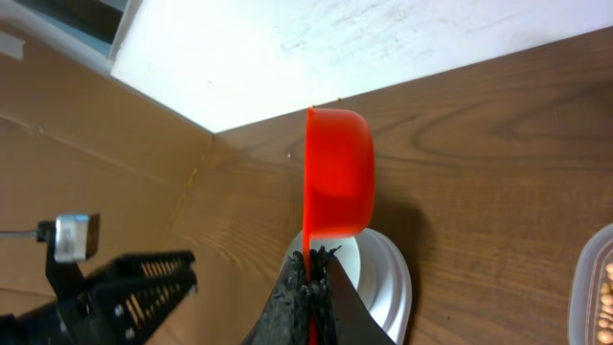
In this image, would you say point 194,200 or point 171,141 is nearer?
point 194,200

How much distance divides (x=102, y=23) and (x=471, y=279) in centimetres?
93.2

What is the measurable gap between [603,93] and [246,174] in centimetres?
62.9

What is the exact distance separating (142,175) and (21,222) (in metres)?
0.301

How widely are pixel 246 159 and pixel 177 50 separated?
0.956ft

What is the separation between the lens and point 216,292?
0.616 m

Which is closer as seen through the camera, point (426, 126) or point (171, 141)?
point (426, 126)

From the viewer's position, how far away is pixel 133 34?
62.9 centimetres

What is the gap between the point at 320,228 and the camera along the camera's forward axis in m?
0.093

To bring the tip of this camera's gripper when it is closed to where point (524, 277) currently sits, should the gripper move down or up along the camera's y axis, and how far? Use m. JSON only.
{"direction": "down", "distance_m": 0.057}

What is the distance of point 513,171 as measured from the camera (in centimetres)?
30.8

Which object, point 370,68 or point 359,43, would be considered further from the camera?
point 370,68

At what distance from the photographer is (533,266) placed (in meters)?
0.263

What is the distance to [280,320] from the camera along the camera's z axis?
0.064 metres

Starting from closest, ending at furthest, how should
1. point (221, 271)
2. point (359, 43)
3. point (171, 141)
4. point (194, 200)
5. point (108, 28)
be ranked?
point (359, 43)
point (221, 271)
point (108, 28)
point (194, 200)
point (171, 141)

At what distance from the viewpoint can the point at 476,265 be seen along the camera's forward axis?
0.969 ft

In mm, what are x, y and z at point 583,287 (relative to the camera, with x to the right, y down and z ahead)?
(167, 69, 184)

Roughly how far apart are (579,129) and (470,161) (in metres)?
0.096

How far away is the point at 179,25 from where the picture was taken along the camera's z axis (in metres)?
0.541

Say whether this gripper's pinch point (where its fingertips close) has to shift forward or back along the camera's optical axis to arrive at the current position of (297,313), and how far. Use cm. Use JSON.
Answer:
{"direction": "back", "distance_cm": 2.8}

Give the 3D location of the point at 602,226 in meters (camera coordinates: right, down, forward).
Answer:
(0.236, 0.044, 0.243)

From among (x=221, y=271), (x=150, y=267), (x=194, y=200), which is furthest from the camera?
(x=194, y=200)

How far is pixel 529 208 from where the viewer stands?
0.284 metres

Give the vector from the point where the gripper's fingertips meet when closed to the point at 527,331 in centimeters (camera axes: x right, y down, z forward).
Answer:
(18.0, 9.4, 15.3)

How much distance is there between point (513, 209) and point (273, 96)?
1.627 feet

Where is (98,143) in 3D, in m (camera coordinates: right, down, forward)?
(-0.584, -0.078, 0.876)

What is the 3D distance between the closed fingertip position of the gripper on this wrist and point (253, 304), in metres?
0.470
